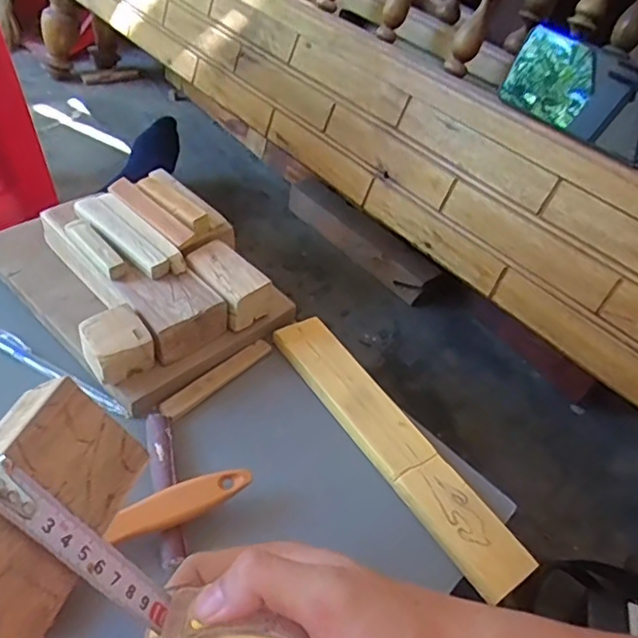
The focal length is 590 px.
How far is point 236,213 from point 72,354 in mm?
649

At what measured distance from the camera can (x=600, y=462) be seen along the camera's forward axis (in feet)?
2.46

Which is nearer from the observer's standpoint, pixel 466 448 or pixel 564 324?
pixel 564 324

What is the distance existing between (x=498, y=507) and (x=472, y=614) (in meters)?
0.15

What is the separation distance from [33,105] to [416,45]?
87.3cm

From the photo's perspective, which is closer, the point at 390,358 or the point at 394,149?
the point at 394,149

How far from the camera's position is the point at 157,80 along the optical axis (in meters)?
1.41

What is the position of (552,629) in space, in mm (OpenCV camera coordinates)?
(117, 155, 292)

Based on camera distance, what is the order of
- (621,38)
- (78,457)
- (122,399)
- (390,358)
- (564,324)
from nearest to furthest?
(78,457), (122,399), (564,324), (621,38), (390,358)

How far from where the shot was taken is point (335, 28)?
0.76 metres

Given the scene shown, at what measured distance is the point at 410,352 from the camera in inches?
33.10

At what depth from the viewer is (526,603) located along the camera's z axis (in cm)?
62.2

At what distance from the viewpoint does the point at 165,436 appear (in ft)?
1.27

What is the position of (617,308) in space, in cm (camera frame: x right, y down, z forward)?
(28.6, -1.0, 56.0)

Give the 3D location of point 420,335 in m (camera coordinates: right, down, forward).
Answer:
(0.150, 0.024, 0.870)

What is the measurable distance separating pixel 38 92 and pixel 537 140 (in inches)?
44.80

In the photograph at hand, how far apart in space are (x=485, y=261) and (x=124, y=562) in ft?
1.66

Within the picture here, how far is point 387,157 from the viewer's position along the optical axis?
71.9 centimetres

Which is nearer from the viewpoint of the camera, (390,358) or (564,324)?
(564,324)

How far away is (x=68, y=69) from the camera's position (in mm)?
1368

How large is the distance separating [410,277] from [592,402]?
0.31 metres

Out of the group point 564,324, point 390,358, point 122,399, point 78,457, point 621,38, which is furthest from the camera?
point 390,358

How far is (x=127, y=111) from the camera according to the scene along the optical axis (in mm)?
1279
